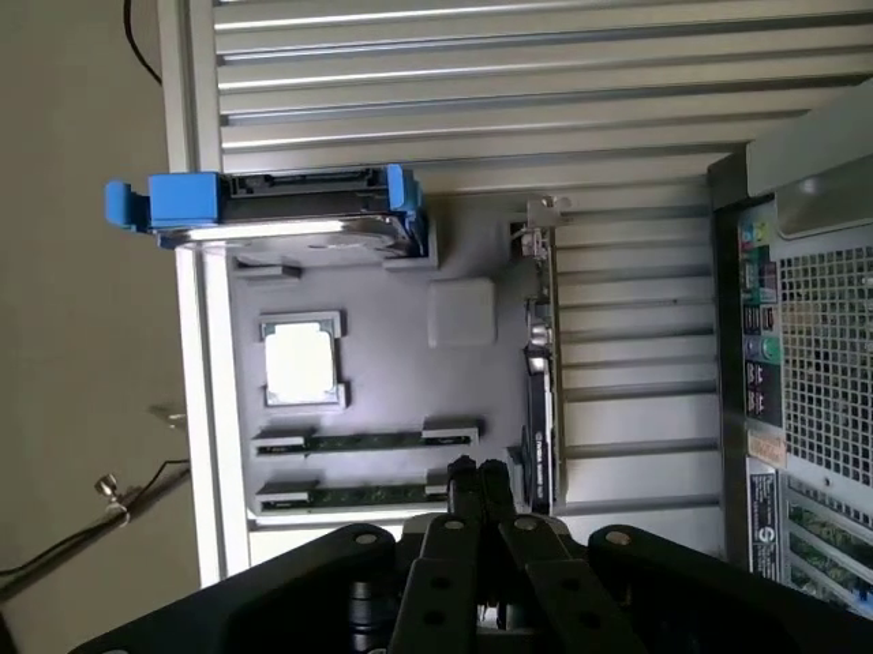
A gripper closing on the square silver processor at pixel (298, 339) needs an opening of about 45 mm.
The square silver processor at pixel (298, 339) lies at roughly 345 mm from the camera.
